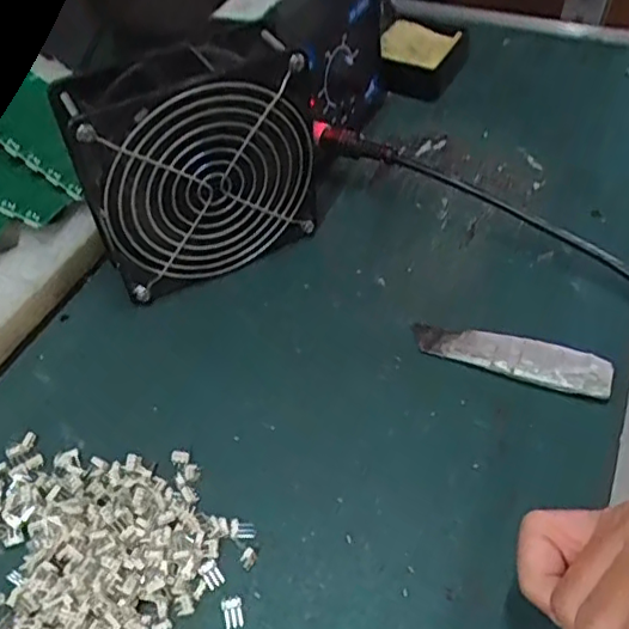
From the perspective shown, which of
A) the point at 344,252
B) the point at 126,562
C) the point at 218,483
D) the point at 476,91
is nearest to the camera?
the point at 126,562

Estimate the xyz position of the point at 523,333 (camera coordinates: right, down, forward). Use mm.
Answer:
(108, 10, 349)

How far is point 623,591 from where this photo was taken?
18.9 cm

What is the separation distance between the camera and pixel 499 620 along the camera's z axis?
0.865 ft

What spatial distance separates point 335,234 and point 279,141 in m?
0.076

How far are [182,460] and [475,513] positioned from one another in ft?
0.437

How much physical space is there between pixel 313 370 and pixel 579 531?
0.504 ft

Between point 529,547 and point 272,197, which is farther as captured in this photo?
point 272,197

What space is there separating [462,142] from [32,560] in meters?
0.356

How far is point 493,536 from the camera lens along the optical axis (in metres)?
0.287

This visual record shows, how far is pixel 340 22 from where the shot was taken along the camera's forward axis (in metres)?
0.410

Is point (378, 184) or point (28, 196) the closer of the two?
point (28, 196)

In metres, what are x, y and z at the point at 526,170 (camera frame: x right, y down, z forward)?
(0.138, -0.094, 0.438)

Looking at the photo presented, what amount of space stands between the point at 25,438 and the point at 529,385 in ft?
0.796

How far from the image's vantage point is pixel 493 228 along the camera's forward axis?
1.319 feet

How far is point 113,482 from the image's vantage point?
0.298 metres

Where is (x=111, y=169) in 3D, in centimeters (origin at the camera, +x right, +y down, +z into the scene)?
(-9.4, -6.7, 31.3)

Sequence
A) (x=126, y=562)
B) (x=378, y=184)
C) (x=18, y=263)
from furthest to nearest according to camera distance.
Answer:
(x=378, y=184), (x=18, y=263), (x=126, y=562)

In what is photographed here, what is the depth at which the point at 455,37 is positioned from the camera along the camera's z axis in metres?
0.514

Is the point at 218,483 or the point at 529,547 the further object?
the point at 218,483

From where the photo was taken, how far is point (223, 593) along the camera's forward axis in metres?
0.272

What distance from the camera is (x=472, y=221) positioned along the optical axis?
0.409m

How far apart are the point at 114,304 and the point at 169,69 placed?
0.438 ft
